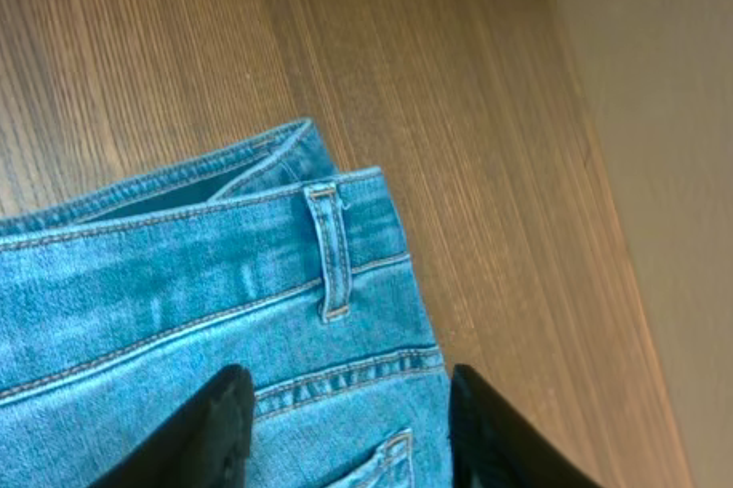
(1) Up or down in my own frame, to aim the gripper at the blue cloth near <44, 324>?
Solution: down
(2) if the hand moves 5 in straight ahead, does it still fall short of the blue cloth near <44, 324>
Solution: no
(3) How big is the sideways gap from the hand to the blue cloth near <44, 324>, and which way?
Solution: 9.9 cm left
